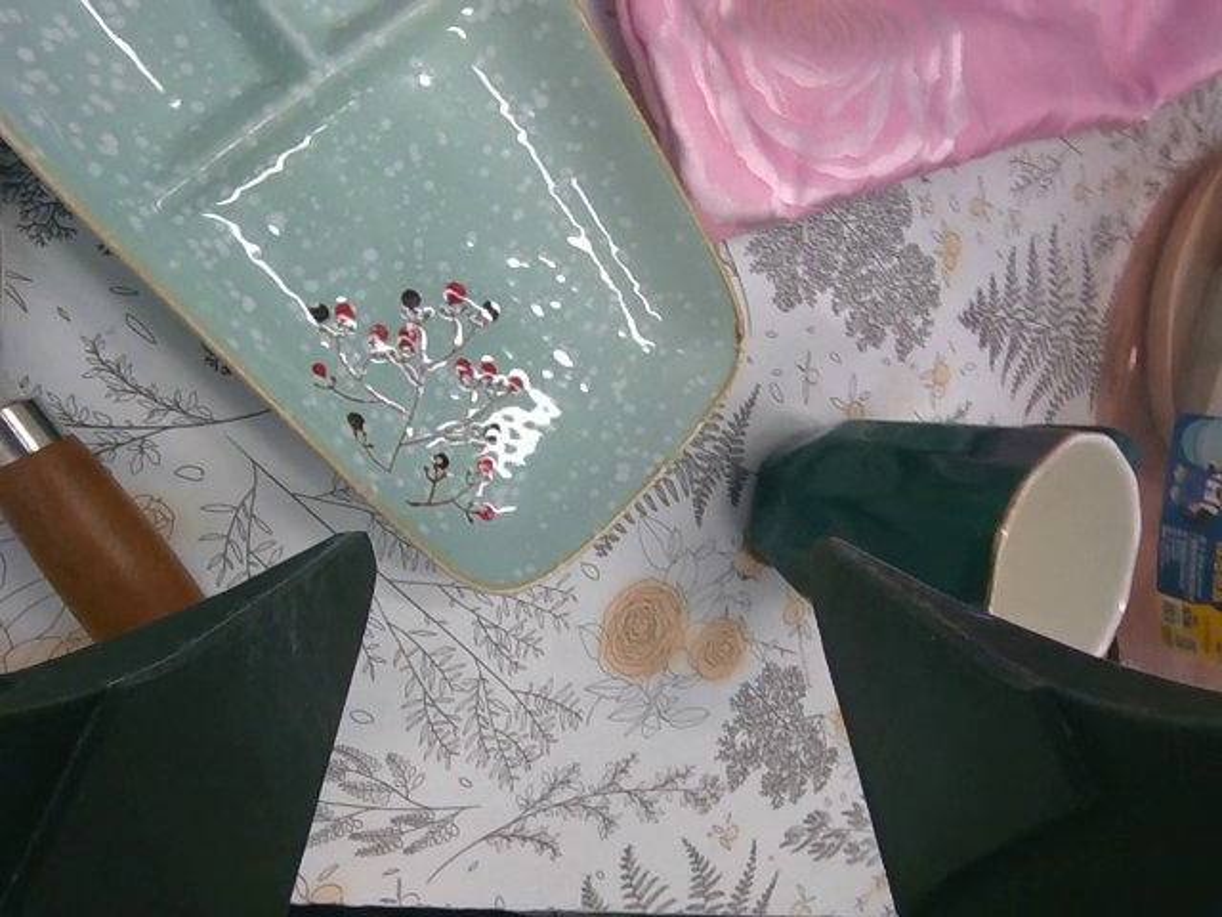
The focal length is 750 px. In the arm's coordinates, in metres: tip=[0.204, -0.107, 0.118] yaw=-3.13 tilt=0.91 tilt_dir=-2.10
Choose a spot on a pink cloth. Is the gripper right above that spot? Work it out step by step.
Pink cloth: at (791, 106)
Spot straight below the gripper: (436, 495)
Gap right in the picture ~ 0.135 m
Gap up in the picture ~ 0.130 m
Picture right, in the arm's axes = (cos(yaw), sin(yaw)) = (cos(-3.13), sin(-3.13)) = (-1.000, -0.012)
Picture up, in the arm's axes = (-sin(yaw), cos(yaw)) = (0.012, -1.000)
Move = gap right * picture right + gap up * picture up = 0.135 * (-1.000, -0.012) + 0.130 * (0.012, -1.000) = (-0.133, -0.132) m
Goal = tip + move = (0.204, -0.107) + (-0.133, -0.132) = (0.071, -0.239) m
Length of the move = sqrt((-0.133)**2 + (-0.132)**2) = 0.187 m
Lined up (within 0.02 m)? 0.187 >= 0.02, so no
